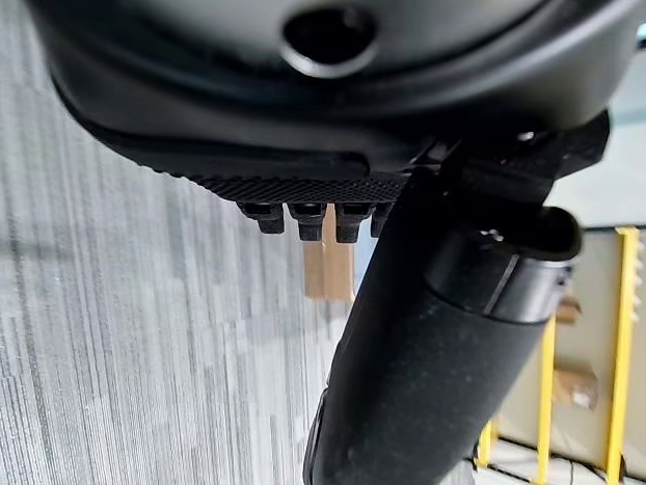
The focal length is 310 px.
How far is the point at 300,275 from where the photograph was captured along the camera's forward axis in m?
1.08

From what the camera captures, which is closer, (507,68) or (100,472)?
(507,68)

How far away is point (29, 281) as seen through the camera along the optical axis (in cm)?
55.0

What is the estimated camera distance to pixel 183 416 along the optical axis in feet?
2.49

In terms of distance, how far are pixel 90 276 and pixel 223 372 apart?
1.338ft

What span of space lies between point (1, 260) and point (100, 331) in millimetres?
200

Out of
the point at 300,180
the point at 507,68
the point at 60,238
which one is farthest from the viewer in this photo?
the point at 60,238

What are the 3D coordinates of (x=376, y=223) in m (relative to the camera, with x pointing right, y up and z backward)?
(0.025, 0.008, -0.143)

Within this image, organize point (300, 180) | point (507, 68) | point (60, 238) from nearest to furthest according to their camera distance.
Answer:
point (507, 68), point (300, 180), point (60, 238)

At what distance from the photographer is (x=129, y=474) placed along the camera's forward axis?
66.9 centimetres

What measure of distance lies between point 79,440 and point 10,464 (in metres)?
0.10

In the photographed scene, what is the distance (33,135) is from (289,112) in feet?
2.30

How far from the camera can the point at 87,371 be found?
0.61 metres

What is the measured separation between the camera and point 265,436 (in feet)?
3.20

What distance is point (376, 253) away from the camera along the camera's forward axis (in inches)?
2.55

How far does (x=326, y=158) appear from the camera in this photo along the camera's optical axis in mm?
63

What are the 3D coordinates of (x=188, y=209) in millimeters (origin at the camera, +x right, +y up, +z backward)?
(-314, 76, -756)

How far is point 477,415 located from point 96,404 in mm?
791

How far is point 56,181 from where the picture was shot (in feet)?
1.88

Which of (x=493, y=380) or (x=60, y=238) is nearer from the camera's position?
(x=493, y=380)

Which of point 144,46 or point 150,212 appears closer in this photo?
point 144,46

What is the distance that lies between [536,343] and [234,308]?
2.875ft

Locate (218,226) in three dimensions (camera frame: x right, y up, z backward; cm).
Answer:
(-26.6, 3.8, -82.2)
